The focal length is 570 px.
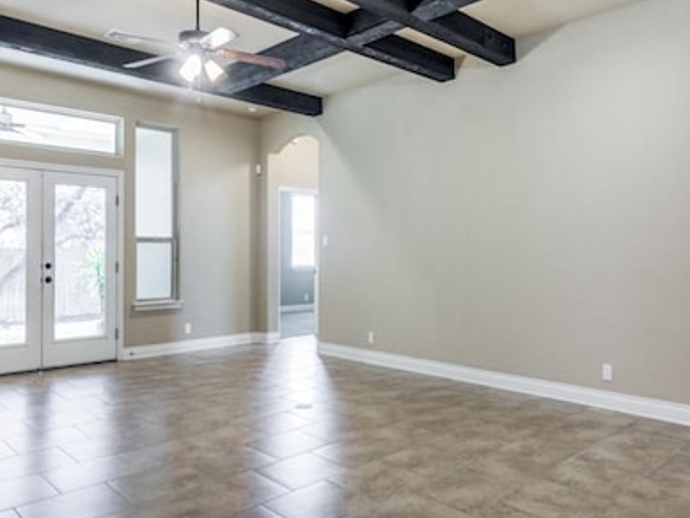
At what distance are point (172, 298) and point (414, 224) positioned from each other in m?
3.40

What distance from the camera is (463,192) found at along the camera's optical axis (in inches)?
220

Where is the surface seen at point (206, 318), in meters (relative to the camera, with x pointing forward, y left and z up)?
(7.85, 1.82, -0.80)

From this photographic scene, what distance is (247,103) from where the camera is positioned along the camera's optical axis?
283 inches

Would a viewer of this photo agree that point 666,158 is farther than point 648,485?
Yes

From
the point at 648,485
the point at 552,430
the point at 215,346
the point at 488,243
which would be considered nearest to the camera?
the point at 648,485

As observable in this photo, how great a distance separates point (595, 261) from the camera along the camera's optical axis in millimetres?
4547

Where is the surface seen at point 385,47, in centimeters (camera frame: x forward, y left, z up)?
(498, -37, 183)

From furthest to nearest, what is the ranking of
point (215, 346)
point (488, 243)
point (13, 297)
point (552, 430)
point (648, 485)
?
point (215, 346) > point (13, 297) > point (488, 243) > point (552, 430) > point (648, 485)

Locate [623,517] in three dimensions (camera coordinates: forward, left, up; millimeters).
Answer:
(2618, -1348, -1248)

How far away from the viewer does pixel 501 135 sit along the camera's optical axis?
17.2ft

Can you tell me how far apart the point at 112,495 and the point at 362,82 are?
16.4 feet

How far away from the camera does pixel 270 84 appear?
6717mm

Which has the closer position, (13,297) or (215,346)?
(13,297)

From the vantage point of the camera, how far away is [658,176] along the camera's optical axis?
13.7 feet

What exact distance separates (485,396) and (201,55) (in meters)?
3.60

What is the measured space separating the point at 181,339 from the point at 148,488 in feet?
15.0

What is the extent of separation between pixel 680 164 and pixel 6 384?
20.9 ft

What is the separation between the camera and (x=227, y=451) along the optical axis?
372 centimetres

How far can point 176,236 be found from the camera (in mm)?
7628

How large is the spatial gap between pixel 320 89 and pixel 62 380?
166 inches

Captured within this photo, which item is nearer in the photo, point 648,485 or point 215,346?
point 648,485

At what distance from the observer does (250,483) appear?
3.19m
